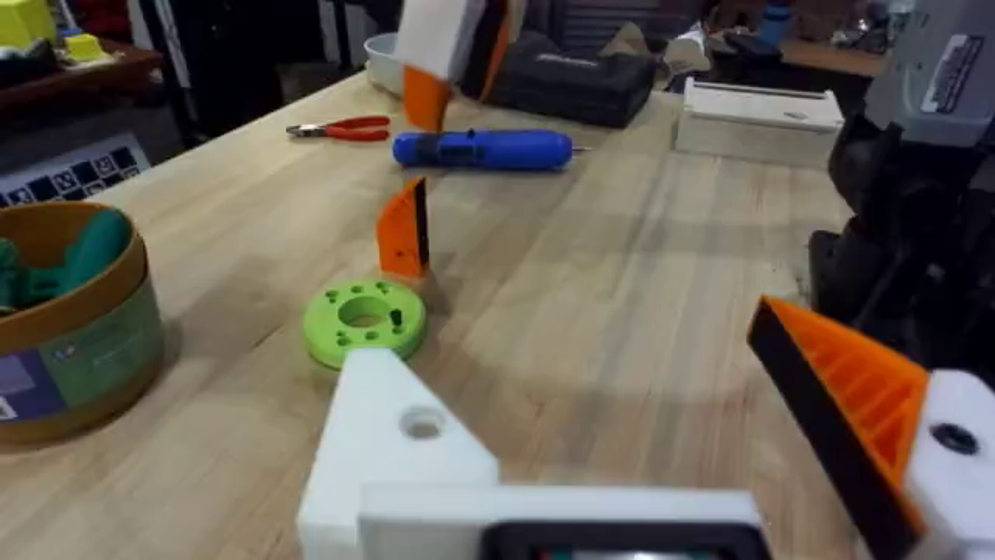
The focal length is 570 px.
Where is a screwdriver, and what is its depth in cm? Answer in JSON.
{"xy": [534, 150], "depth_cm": 63.8}
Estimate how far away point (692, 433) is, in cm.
36.2
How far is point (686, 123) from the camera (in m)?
0.71
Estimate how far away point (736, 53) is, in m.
1.45
